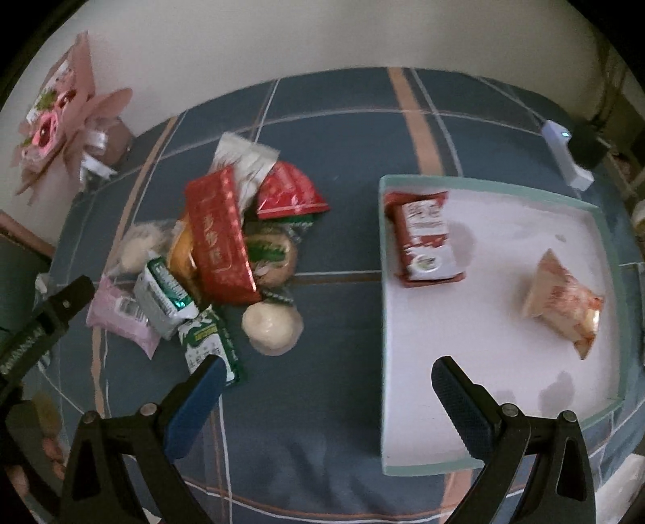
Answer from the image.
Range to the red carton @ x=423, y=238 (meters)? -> Seen from the camera, the red carton @ x=423, y=238 lies at a depth of 0.17 meters.
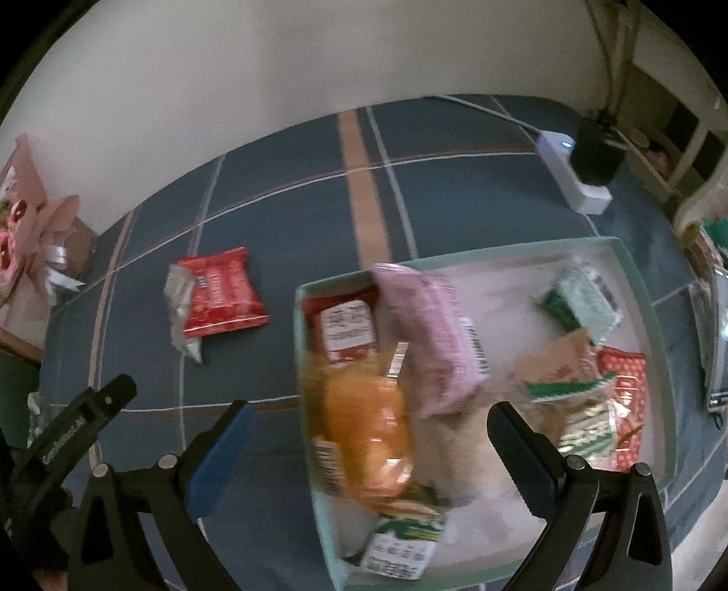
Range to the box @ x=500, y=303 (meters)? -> Seen from the camera, the box @ x=500, y=303 lies at a depth of 0.20 meters.
